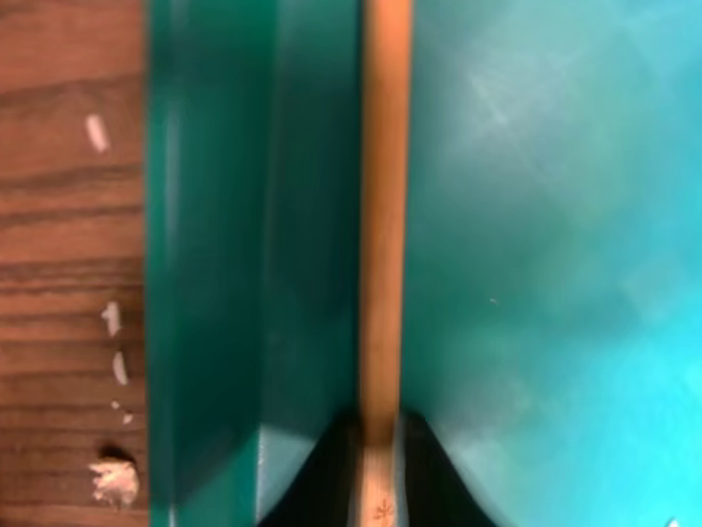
How much distance separates the camera from point (x=79, y=350)? Roughly is fine. Use a full sentence.
The photo places point (x=79, y=350) at a depth of 10 centimetres.
how far away is point (x=476, y=193) from the camera in this shot
Roughly is fine. Use a full sentence.
Relative to the camera, point (x=476, y=193) sits at a depth of 9 centimetres.
Point (x=550, y=321) is how far from the camera? Roughly is fine. Use a full sentence.
Point (x=550, y=321) is at a depth of 9 centimetres.
What's the distance to point (x=111, y=369) from the camera position? Roughly is fine. Use a full sentence.
Looking through the camera, point (x=111, y=369) is about 10 centimetres away.
How far is point (x=29, y=179) from me, looking through this camera? Roughly is fine. Use a full sentence.
The distance from the camera to point (x=29, y=179) is 9 centimetres.
Point (x=524, y=350) closer than 19 centimetres to the lens?
yes
How much distance separates the camera from point (x=167, y=27)? Roughly is fine. Use a full sentence.
The distance between the lens and point (x=167, y=27) is 8 centimetres.
How far does point (x=476, y=193) sit from point (x=29, y=179)? Roughly is fine. Use a full sentence.
The estimated distance from point (x=476, y=193) to point (x=29, y=179) is 8 centimetres.
